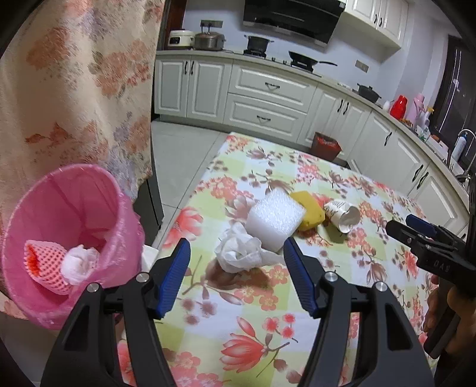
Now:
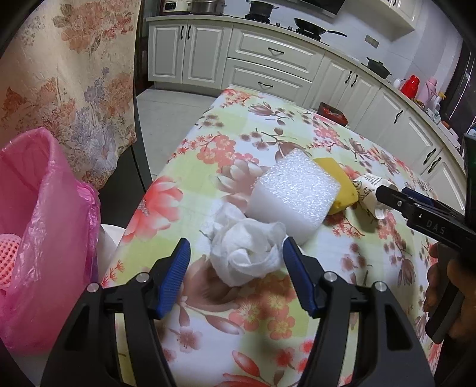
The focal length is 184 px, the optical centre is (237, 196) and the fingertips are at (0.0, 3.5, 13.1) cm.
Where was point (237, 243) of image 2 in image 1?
[231, 248]
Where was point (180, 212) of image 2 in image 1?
[202, 229]
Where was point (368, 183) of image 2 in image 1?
[334, 207]
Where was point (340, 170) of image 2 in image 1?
[313, 198]
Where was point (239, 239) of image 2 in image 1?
[232, 245]
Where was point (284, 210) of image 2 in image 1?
[266, 228]
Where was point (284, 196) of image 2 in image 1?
[266, 219]
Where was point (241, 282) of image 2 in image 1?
[235, 271]
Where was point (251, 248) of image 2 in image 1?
[239, 251]
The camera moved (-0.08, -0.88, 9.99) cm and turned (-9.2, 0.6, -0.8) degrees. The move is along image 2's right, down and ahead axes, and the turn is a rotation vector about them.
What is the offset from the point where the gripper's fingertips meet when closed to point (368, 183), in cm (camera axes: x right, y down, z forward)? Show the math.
Match in image 1: (334, 207)
Lens distortion: too large to triangulate
Depth by eye ≈ 19.0 cm
Right of the camera ≈ 16.7 cm
Down from the camera ≈ -1.6 cm
Offset = (right, down, depth) - fingertips = (16.7, -1.6, 19.0) - (0.0, 3.5, 13.1) = (16.7, -5.1, 5.9) cm
Would the fingertips close on that exact spot? no
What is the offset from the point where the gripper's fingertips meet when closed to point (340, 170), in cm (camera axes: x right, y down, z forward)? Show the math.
Match in image 1: (313, 198)
Lens distortion: too large to triangulate
Depth by eye ≈ 20.3 cm
Right of the camera ≈ 12.9 cm
Down from the camera ≈ -3.2 cm
Offset = (right, down, depth) - fingertips = (12.9, -3.2, 20.3) - (0.0, 3.5, 13.1) = (12.9, -6.7, 7.2) cm
Would the fingertips close on that exact spot? no
